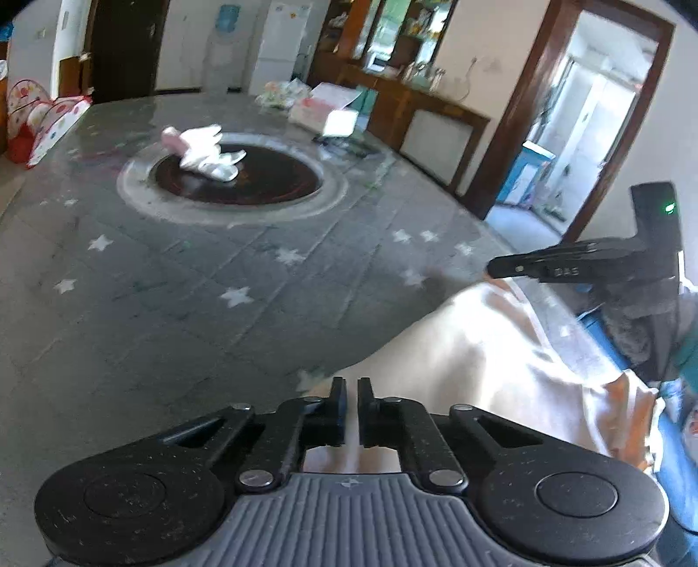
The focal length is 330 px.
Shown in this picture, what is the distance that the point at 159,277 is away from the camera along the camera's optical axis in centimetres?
22.1

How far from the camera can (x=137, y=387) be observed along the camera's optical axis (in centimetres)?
15.8

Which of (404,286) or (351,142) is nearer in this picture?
(404,286)

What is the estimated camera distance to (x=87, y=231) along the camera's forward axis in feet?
0.76

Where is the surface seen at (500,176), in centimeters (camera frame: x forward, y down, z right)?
(205.8, -95.1, 109.0)

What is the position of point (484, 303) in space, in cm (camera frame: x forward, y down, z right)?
(28.2, -0.3, 12.3)

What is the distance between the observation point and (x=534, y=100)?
1602 millimetres

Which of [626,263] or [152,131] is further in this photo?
[152,131]

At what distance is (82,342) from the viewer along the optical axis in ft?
0.53

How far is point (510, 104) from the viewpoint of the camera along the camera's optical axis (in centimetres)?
163.2

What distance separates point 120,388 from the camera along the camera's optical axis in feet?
0.50

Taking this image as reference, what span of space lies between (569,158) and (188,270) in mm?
4344

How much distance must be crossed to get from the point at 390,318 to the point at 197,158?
329mm

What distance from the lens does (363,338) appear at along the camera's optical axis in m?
0.24

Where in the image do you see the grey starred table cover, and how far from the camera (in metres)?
(182,306), 0.210 metres

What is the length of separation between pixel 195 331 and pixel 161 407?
6.0cm

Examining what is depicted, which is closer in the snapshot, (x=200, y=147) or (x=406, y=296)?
(x=406, y=296)

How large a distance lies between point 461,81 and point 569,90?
199.0cm
